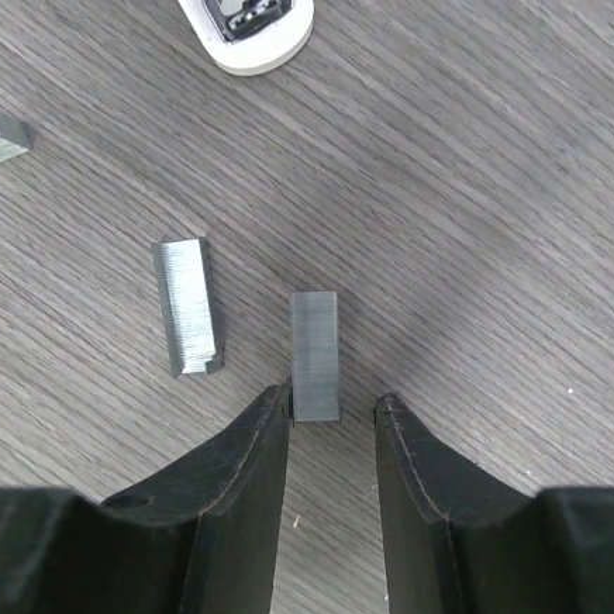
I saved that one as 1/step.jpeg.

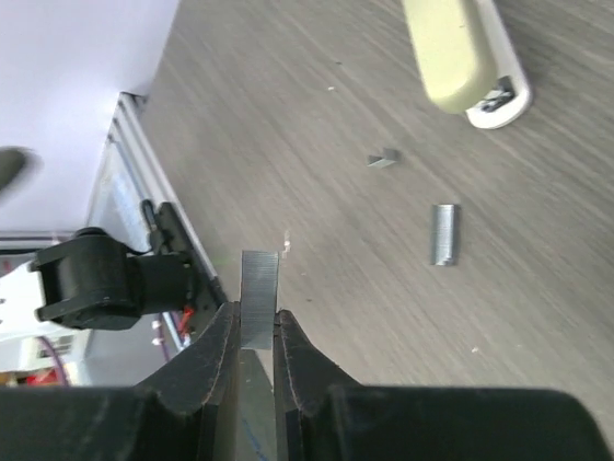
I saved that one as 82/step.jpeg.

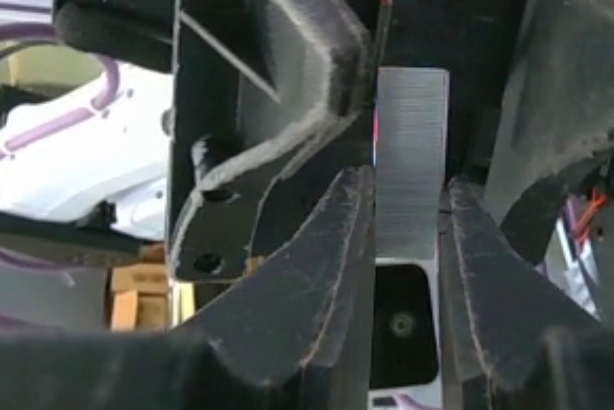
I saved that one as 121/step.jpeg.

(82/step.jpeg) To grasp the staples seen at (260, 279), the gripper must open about 12 mm.
